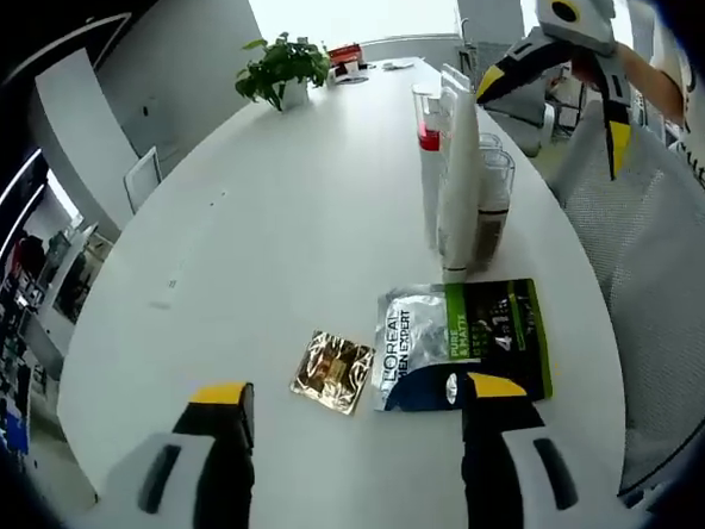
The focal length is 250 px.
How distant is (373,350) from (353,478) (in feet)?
0.375

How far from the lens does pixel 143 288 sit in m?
0.360

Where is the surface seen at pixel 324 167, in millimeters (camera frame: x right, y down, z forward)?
(-50, -173, 424)

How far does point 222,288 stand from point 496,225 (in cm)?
32.0

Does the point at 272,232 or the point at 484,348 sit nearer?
the point at 484,348

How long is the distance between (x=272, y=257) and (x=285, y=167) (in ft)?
0.803

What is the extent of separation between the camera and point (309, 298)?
0.260m

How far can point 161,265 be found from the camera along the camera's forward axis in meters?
0.387

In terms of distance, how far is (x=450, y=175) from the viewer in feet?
0.438

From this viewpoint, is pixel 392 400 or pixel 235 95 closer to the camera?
pixel 392 400

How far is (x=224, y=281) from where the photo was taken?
1.013ft

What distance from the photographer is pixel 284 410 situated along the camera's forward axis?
0.191 metres

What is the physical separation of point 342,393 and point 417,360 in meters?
0.069

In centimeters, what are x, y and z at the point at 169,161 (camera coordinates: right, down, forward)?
(-232.2, -130.3, 236.3)

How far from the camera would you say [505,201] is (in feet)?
0.523

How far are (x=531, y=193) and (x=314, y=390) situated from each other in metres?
0.358

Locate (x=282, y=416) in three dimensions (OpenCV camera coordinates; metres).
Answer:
(-0.062, 0.135, 0.188)

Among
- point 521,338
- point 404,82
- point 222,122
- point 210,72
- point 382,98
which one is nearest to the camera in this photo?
point 521,338

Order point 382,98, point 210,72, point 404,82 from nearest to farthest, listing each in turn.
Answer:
point 382,98 < point 404,82 < point 210,72

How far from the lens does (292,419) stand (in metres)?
0.185

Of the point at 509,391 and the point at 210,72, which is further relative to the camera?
the point at 210,72

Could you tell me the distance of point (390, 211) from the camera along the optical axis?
311mm

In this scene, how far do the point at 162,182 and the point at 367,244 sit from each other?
978 mm
